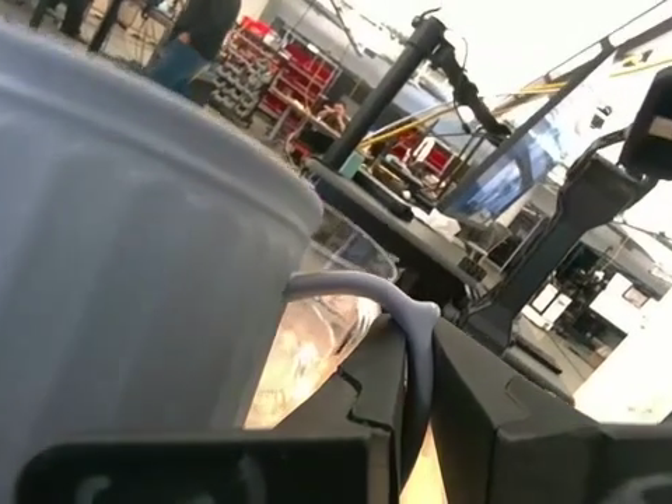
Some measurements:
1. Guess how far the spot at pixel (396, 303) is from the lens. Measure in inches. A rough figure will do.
4
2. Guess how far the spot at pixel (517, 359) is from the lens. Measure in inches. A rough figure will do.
38
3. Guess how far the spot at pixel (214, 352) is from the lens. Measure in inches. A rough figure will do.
3
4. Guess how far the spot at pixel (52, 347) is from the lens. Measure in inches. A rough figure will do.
3
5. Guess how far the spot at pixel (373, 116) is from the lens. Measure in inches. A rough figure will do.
40
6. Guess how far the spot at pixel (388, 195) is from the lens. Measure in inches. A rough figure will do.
43
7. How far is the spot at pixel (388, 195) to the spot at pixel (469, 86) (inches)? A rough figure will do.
13
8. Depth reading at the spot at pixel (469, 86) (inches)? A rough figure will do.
43
